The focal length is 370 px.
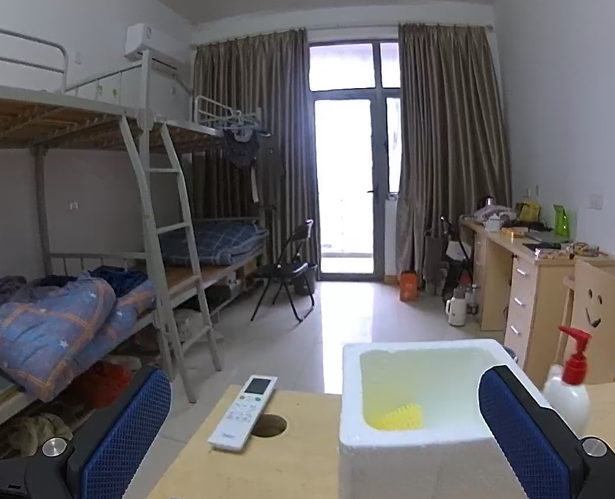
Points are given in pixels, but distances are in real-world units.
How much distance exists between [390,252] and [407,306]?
838 millimetres

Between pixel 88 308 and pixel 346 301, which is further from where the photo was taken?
pixel 346 301

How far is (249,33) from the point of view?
3.547m

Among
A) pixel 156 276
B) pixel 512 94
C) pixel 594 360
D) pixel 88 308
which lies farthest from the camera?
pixel 512 94

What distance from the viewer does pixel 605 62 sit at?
4.264 ft

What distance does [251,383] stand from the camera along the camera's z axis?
56.8cm

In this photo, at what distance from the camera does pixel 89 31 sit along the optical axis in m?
2.153

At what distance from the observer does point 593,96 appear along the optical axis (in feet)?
4.968

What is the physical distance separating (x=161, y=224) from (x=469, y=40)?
362.4cm

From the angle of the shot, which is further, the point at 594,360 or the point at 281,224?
the point at 281,224

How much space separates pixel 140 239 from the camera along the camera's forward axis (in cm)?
313.4

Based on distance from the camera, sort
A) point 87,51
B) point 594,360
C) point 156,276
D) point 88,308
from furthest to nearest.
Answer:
point 87,51
point 156,276
point 88,308
point 594,360

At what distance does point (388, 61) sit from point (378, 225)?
1763 millimetres

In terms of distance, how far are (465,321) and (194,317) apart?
1.928 meters

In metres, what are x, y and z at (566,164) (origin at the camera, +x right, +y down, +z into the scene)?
(1.744, -0.598, 1.990)

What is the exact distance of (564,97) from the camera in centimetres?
188.4

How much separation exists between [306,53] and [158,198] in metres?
2.113

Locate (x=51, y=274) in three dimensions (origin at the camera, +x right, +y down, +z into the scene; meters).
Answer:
(-1.727, 0.151, 2.033)

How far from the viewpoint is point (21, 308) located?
40.62 inches

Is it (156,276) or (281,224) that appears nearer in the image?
(156,276)

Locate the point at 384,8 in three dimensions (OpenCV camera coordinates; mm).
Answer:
(780, -2568, 3229)

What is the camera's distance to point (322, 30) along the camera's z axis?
135.01 inches

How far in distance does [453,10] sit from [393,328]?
10.793 feet
